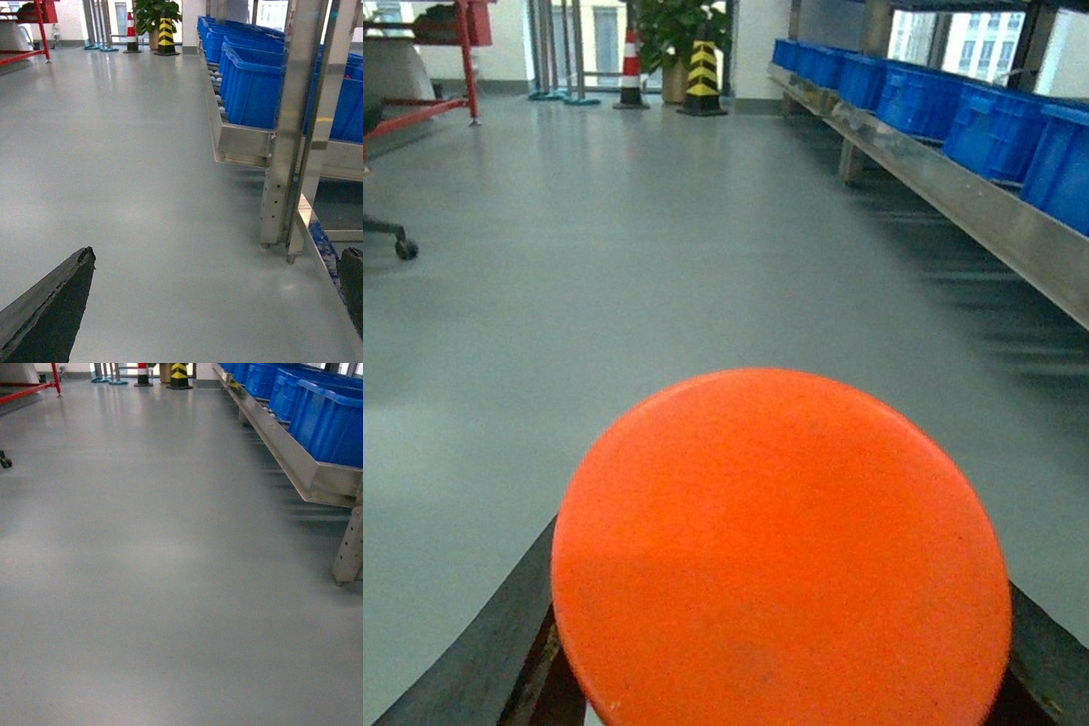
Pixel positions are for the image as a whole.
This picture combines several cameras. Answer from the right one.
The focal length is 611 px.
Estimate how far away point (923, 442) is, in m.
0.067
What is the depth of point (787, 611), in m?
0.061
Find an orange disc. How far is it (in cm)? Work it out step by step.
Pixel: (782, 551)
Opposite edges: (552, 547), (1000, 547)
Size in pixels = 1000 − 552 = 448 px
Real size ≈ 4.7 cm
Depth = focal length × real size ÷ size in pixels = 611 × 4.7 ÷ 448 = 6.4 cm
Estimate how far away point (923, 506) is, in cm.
6.3
